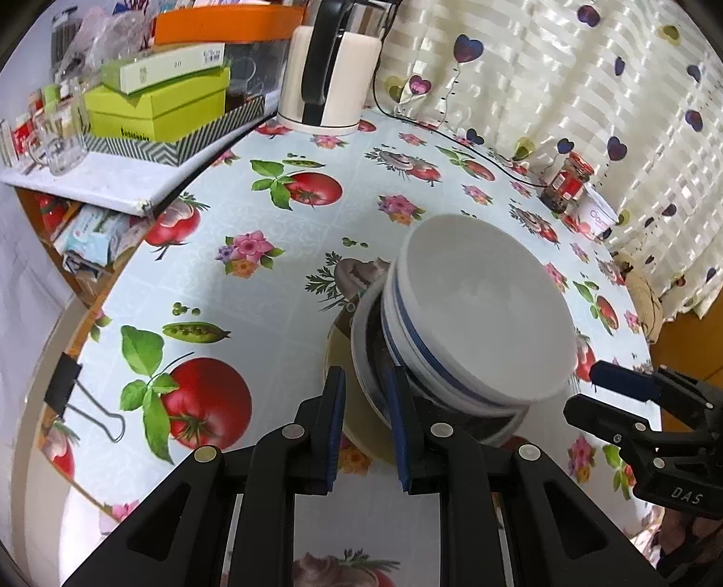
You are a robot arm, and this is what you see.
1. Please tell me the depth of point x=565, y=188 as seen from the camera.
449 millimeters
2. Does point x=379, y=360 or point x=383, y=116 sit farther from the camera?
point x=383, y=116
3. In three-dimensional space, how far apart are point x=565, y=188 and point x=375, y=304?
543 millimeters
4. Need the closer of point x=536, y=335 and point x=375, y=304 to the camera.
point x=536, y=335
5. How much distance separates the camera from point x=538, y=331?
130 millimeters
6. How far does the camera sit from point x=395, y=304?
117 millimeters
7. What's the straight distance from point x=536, y=335 over to point x=383, y=116?
576 millimeters
